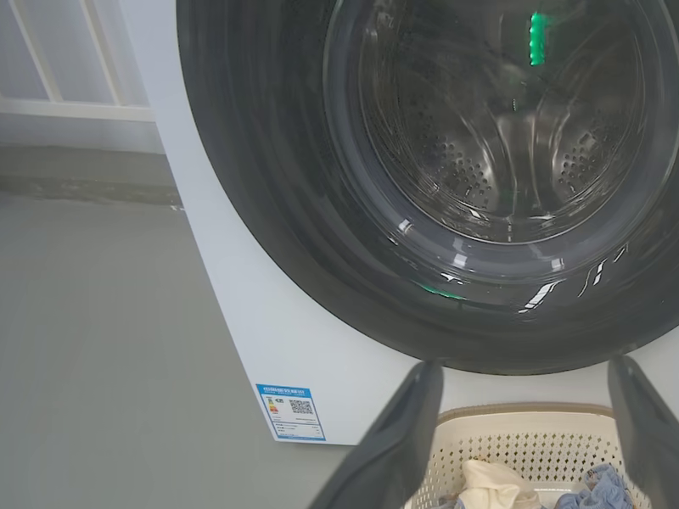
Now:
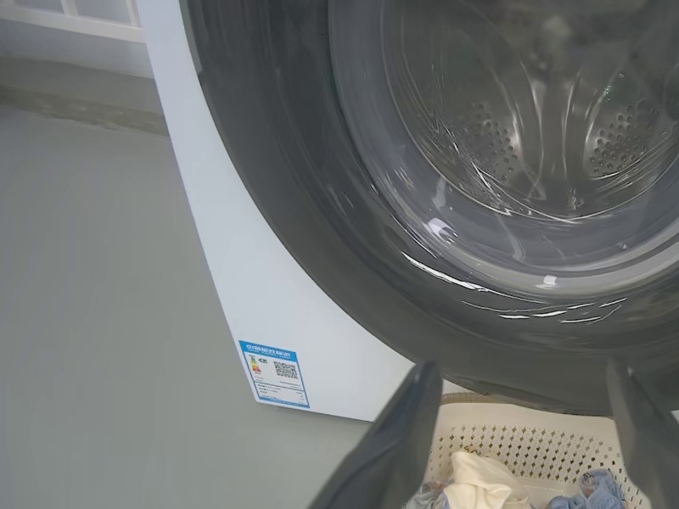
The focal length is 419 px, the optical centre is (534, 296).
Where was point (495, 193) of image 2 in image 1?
[475, 220]
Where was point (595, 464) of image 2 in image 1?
[597, 460]
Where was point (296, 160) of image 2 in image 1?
[298, 216]
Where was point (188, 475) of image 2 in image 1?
out of view
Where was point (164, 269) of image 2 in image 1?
[172, 329]
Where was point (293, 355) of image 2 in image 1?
[307, 392]
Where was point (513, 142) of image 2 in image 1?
[486, 174]
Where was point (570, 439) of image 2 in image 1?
[571, 439]
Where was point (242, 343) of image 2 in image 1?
[259, 387]
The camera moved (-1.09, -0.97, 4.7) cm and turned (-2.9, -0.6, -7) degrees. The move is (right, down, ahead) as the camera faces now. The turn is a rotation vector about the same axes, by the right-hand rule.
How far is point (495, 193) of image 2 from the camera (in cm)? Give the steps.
In image 1: (475, 220)
Lens distortion: small
Without the rotation = (475, 220) rotated by (2.9, 0.6, 7) degrees = (490, 192)
Parallax in x = 490 - 495 = -5 px, too small to triangulate
Estimated depth: about 38.0 cm
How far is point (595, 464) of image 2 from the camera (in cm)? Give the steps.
In image 1: (597, 460)
Lens distortion: small
Without the rotation = (597, 460) rotated by (2.9, 0.6, 7) degrees = (581, 443)
Parallax in y = 443 - 464 = -21 px
Pixels from centre = 443 - 296 = 147 px
Depth = (focal length * move down - pixels from centre * move ahead) / parallax = (419 * (-0.97) - 147 * 4.7) / (-21) = (-406.43 - 690.9) / (-21) = -1097.33 / (-21) = 52.3 cm
